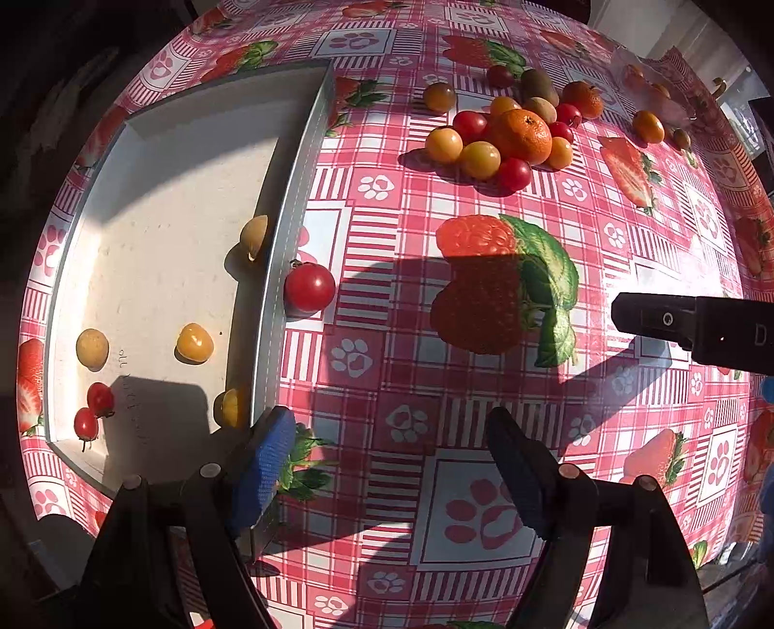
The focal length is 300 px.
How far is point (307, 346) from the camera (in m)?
0.144
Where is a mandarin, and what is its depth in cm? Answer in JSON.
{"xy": [524, 135], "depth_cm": 13.2}
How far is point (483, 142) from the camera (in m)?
0.143
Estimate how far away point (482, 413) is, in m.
0.138
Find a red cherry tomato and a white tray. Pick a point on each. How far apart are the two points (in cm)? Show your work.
Red cherry tomato: pixel (309, 287), depth ≈ 13.1 cm
White tray: pixel (160, 160), depth ≈ 16.5 cm
Offset in the image plane ≈ 20.0 cm
Depth offset = 16.5 − 13.1 = 3.4 cm
Straight-line distance = √(offset in the image plane² + depth offset²) = √(20.0² + 3.4²) = 20.3 cm
